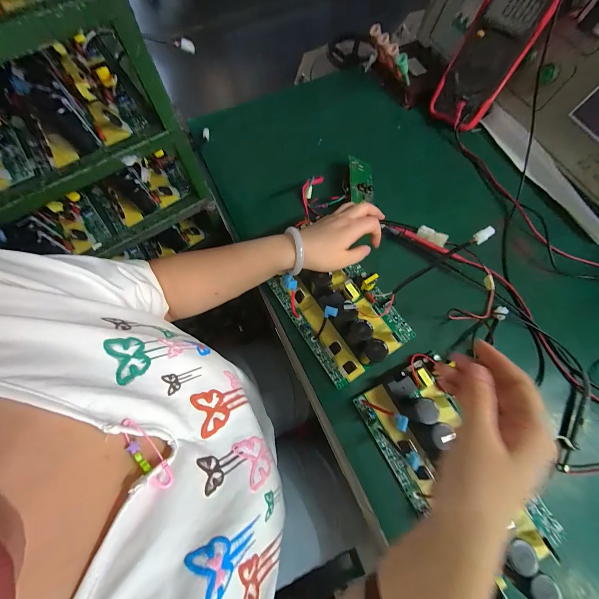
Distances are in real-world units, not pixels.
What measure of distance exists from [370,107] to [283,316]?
0.448 metres

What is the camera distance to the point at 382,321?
0.400m

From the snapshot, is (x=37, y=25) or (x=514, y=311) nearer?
(x=37, y=25)

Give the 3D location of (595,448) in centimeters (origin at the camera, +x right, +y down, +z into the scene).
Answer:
(37.2, 18.7, 33.9)

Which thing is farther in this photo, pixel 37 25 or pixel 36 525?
pixel 37 25

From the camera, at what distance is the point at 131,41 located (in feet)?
0.829

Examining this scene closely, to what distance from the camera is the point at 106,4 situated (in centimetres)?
22.7

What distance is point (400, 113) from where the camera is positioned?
0.531 m

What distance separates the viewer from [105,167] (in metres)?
0.322

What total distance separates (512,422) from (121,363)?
11.94 inches

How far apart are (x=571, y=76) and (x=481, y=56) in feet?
0.444

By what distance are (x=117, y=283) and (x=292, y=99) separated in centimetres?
51.0

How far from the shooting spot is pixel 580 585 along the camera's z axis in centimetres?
30.1

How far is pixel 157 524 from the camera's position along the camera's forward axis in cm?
18.0

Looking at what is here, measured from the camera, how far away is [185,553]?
7.29 inches

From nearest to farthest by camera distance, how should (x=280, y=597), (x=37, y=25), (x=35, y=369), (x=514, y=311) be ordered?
(x=35, y=369) → (x=37, y=25) → (x=514, y=311) → (x=280, y=597)

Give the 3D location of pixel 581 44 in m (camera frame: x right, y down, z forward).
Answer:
(0.415, -0.375, 0.398)

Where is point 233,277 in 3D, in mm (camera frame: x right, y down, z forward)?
(-88, -29, 357)

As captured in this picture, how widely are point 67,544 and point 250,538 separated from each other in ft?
0.412

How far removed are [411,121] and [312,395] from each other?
545 mm

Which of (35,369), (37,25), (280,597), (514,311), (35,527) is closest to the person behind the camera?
(35,527)

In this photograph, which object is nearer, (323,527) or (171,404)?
(171,404)

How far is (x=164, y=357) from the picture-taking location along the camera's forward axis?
252mm
